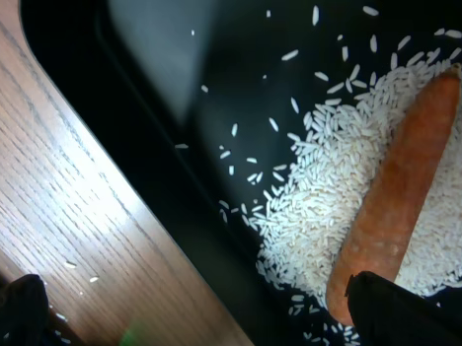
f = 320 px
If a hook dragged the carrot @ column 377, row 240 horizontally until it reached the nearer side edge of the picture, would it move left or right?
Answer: right
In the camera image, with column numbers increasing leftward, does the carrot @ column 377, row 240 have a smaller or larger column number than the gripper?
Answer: smaller
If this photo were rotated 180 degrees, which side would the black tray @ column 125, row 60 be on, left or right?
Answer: right
